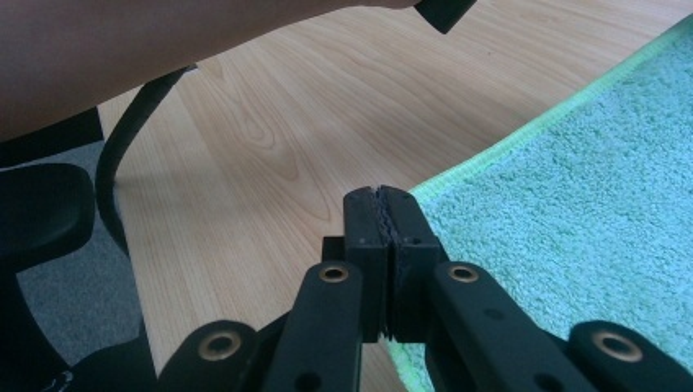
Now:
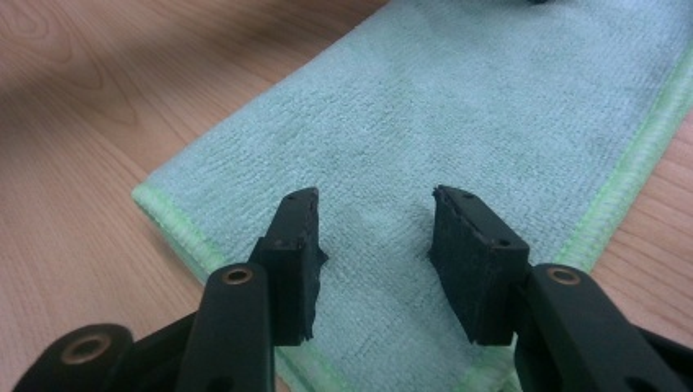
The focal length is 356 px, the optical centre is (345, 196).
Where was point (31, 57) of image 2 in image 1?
[262, 167]
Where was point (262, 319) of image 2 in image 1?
on the gripper
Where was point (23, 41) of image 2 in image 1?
[254, 148]
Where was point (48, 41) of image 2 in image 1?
[275, 153]
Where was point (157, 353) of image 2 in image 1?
on the gripper
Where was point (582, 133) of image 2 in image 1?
out of view
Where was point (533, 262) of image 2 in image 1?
on the gripper
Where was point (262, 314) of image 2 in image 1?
on the gripper
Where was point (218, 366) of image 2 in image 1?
on the gripper
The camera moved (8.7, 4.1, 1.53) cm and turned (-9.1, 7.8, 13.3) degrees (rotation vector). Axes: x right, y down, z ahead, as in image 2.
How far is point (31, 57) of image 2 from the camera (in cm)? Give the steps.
Same point in image 1: (262, 167)
Lens distortion: small
With the camera's turn undone = (262, 167) rotated by (9.1, -7.8, -13.3) degrees = (195, 134)
Shift in x = 195 − 31 = 164 px
Pixels from centre = 195 − 345 = -150 px
Depth = (focal length × move right − pixels from centre × move ahead) / shift = (356 × 8.7 − (-150) × 1.53) / 164 = (3097.2 − (-229.5)) / 164 = 3326.7 / 164 = 20.3 cm
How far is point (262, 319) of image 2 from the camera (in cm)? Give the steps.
Same point in image 1: it moves with the camera, so can't triangulate
Depth by eye ≈ 5.7 cm
